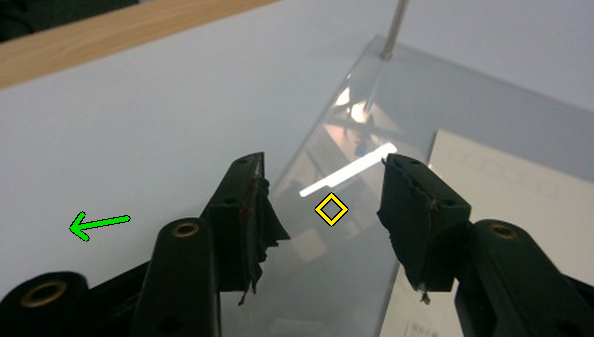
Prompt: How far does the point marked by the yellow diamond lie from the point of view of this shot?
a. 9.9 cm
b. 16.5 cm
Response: b

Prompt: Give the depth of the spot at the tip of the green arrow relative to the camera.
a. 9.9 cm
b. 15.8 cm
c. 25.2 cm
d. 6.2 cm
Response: b

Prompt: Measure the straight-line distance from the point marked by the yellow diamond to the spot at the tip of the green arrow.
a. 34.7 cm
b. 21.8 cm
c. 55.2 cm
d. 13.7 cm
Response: d

